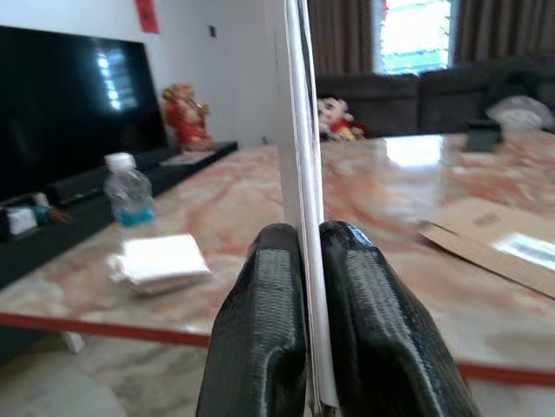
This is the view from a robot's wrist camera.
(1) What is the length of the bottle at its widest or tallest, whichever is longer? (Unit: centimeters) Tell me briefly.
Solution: I'd put the bottle at 10 centimetres.
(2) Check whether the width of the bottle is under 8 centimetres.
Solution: Yep
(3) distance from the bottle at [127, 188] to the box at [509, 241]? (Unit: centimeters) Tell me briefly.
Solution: ~45 centimetres
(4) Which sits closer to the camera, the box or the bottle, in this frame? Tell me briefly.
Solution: The nearer one is the box.
